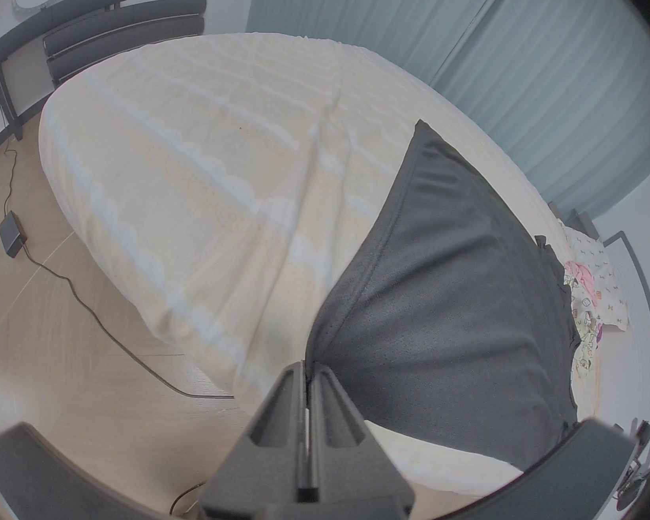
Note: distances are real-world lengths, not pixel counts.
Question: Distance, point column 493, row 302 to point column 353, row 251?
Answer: 6.5in

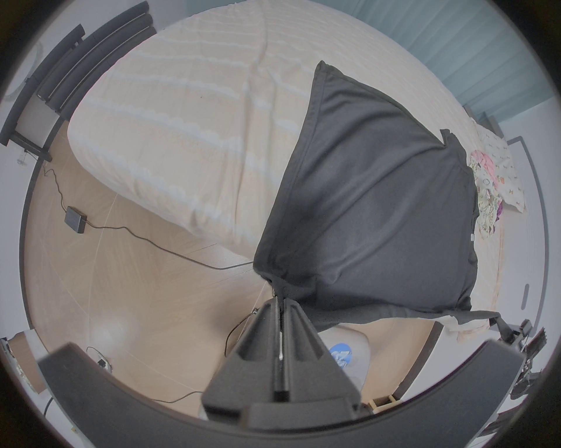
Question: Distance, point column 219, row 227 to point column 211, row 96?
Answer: 7.1in

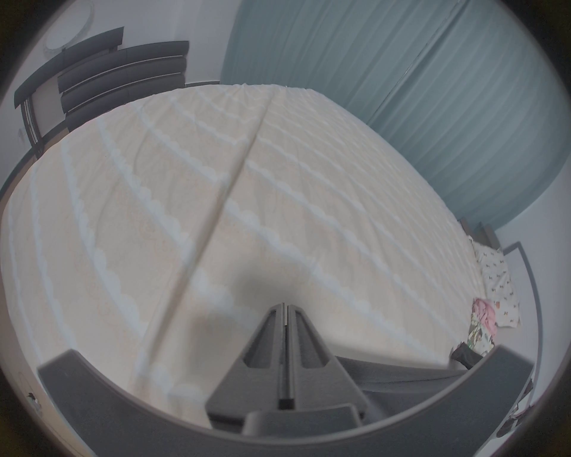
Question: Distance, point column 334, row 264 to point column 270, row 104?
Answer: 18.1in

